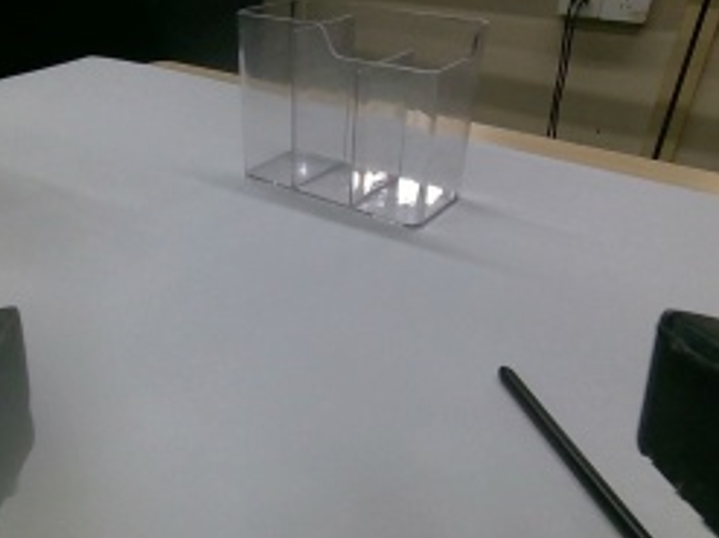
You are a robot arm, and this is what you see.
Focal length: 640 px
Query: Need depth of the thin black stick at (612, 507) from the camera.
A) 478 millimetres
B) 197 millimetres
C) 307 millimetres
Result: B
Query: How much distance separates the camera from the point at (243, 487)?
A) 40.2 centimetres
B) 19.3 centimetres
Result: B
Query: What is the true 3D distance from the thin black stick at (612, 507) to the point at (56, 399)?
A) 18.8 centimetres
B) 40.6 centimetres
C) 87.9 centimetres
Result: A
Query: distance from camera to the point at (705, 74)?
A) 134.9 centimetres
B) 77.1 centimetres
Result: A
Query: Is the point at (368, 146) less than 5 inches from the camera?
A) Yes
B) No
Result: B
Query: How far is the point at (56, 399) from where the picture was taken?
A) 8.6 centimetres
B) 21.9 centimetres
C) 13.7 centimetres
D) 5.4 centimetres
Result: B
